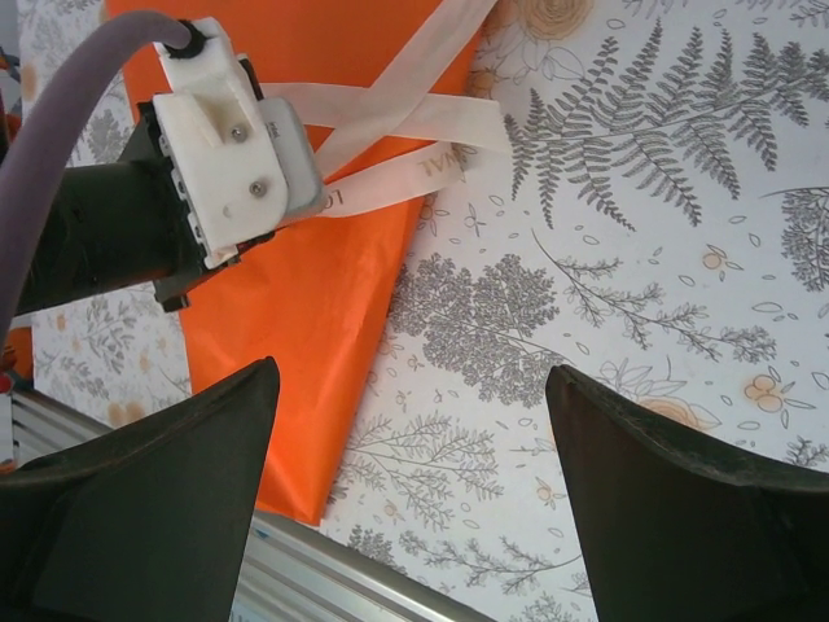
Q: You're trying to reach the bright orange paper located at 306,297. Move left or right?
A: For the bright orange paper located at 306,297, it's left.
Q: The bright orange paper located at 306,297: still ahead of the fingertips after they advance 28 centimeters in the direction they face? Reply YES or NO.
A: NO.
